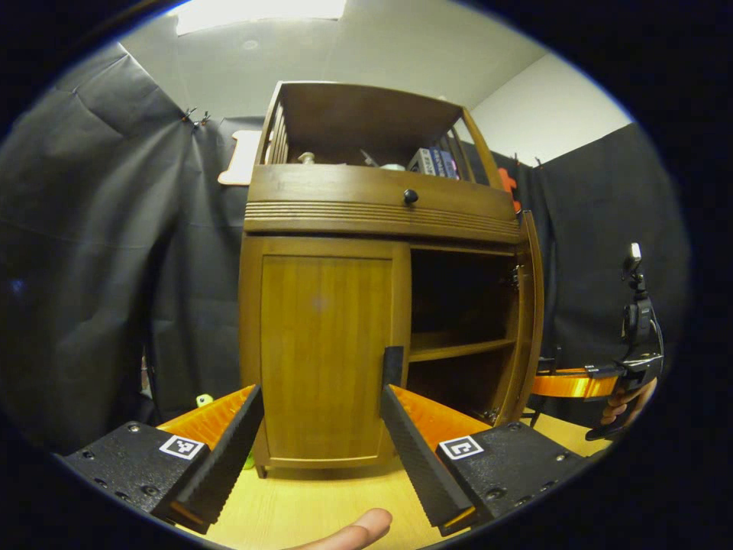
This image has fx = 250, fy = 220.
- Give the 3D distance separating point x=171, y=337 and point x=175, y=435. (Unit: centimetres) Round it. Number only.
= 72
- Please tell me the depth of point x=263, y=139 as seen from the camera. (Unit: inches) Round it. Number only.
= 16
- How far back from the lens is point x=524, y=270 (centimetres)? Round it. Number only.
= 44
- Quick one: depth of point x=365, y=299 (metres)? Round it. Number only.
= 0.38
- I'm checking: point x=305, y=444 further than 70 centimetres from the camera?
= No.
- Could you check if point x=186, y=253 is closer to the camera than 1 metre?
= Yes.
